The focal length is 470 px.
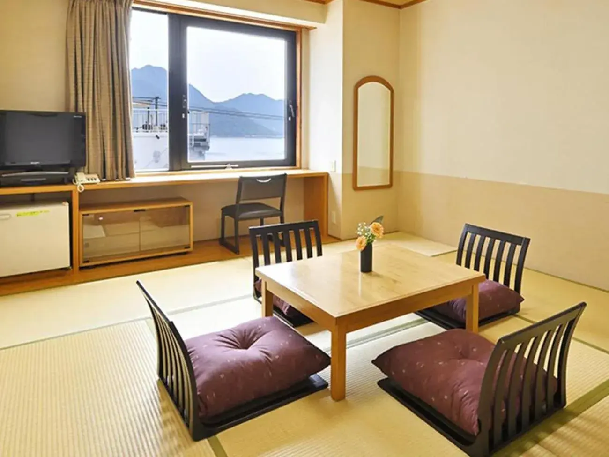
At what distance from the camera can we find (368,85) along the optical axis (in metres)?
5.30

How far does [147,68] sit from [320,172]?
2139mm

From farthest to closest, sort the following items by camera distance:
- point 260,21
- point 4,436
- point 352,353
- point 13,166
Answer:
point 260,21
point 13,166
point 352,353
point 4,436

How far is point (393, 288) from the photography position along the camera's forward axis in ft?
8.16

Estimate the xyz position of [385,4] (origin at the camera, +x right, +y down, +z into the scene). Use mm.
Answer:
(904, -2486, 5246)

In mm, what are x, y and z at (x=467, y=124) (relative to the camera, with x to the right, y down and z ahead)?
(1635, -1044, 4734)

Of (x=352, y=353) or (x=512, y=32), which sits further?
(x=512, y=32)

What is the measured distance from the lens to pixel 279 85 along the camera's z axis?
5.66m

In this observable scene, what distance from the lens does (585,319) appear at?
10.3 feet

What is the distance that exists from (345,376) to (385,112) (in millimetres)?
3856

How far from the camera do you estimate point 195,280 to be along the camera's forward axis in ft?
13.0

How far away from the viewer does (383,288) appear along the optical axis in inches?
98.4

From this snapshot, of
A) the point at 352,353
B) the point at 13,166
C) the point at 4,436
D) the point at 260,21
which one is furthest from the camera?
the point at 260,21

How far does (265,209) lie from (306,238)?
162 cm

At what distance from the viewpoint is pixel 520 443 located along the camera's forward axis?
1.91 meters

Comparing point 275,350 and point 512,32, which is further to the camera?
point 512,32

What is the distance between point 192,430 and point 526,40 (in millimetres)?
4061

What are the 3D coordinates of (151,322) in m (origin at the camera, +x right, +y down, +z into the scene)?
(-1.00, 0.61, 3.08)

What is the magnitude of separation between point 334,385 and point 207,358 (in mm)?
606

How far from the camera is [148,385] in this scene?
233 centimetres

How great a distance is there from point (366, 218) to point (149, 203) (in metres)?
2.42

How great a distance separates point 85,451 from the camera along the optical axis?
1854mm

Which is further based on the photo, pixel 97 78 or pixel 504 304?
pixel 97 78
